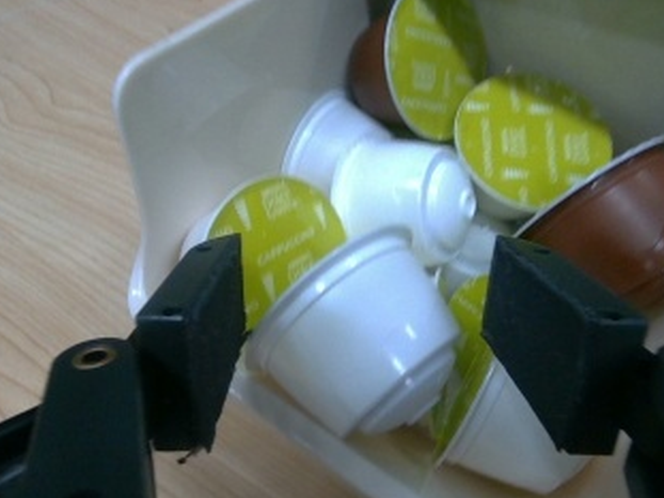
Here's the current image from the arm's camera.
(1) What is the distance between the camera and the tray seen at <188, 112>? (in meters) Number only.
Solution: 0.118
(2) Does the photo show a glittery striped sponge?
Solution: nope
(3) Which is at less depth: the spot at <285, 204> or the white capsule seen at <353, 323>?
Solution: white capsule seen at <353, 323>
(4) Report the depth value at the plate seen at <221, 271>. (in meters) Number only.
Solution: not in the image
